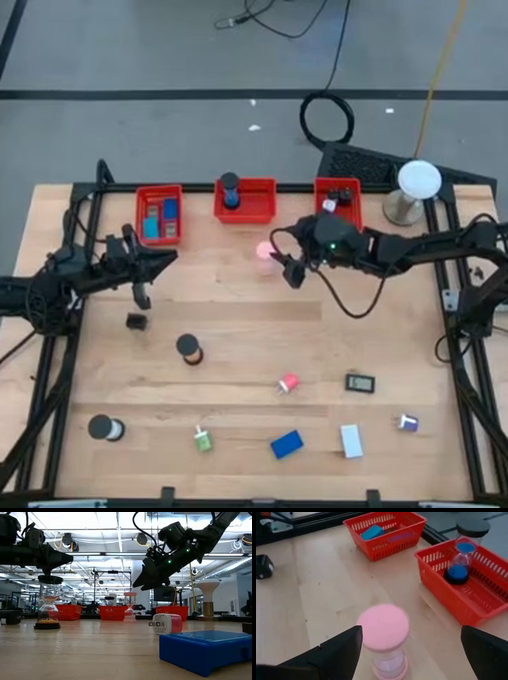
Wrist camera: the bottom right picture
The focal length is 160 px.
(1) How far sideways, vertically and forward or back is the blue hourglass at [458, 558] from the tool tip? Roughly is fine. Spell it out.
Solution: right four inches, up one inch, forward seven inches
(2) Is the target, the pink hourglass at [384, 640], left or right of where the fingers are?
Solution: left
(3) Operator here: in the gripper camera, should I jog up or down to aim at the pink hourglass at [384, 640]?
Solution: down
